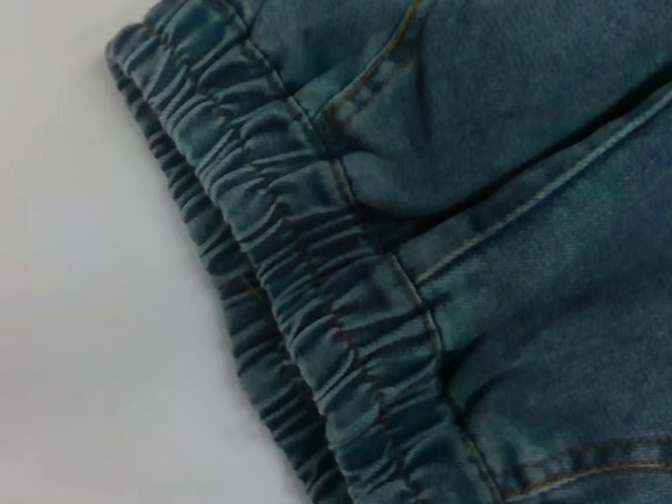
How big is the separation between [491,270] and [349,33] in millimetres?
99

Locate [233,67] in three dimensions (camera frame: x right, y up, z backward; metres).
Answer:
(-0.036, 0.066, -0.254)

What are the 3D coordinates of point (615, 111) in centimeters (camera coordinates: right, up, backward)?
(9.5, 4.8, -24.7)

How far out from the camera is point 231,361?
0.247 m

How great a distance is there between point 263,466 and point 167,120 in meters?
0.125

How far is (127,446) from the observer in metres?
0.244

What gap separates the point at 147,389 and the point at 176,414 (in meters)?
0.014

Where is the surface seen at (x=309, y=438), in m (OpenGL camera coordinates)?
(-0.009, -0.063, -0.239)

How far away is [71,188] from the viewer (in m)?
0.260

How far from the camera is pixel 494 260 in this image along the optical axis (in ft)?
0.758

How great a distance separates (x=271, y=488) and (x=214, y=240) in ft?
0.287

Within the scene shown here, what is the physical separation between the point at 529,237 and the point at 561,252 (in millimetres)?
11

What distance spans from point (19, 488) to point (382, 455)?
0.125m

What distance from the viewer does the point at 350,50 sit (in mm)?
255

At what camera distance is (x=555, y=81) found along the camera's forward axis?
0.249 m

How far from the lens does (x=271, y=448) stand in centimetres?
24.2

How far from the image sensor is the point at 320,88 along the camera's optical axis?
25.3cm

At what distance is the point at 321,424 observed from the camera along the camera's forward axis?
0.238m
